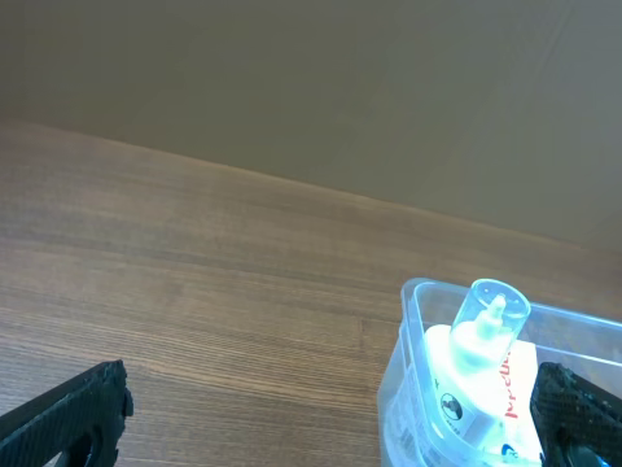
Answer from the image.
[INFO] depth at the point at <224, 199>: 52 cm
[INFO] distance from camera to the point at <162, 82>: 55 cm
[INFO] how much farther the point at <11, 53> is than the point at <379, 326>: 15 cm
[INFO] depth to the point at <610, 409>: 7 cm
